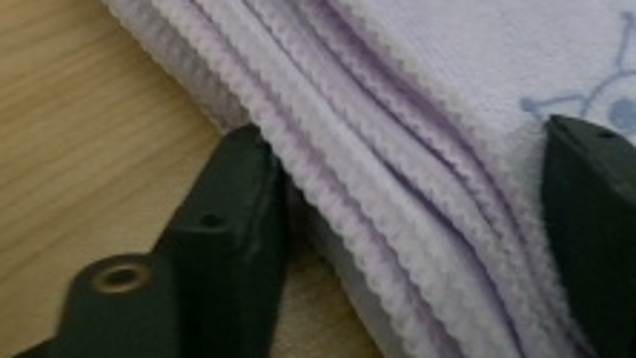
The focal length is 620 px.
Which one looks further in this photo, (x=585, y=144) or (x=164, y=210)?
(x=164, y=210)

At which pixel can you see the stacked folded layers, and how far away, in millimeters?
(419, 179), 84 millimeters

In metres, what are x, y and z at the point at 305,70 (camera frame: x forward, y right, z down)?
(0.090, -0.002, -0.016)

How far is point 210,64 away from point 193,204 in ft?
0.086

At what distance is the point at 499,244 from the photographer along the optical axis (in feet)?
0.274

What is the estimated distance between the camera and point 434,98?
0.085 metres

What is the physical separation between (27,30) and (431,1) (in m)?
0.078

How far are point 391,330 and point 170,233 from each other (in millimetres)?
35

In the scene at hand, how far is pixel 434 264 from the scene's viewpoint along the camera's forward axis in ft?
0.263

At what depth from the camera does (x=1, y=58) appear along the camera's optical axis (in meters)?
0.118

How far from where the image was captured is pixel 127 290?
66 mm

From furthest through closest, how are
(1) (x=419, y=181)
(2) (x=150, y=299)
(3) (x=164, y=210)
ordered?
(3) (x=164, y=210) → (1) (x=419, y=181) → (2) (x=150, y=299)

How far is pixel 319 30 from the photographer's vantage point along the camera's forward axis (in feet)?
0.296

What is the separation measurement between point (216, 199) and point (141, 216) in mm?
38

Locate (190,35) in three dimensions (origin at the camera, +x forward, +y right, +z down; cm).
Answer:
(9.2, -1.9, -2.1)

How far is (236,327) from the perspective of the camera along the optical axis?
70 millimetres

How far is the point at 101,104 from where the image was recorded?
0.116 m
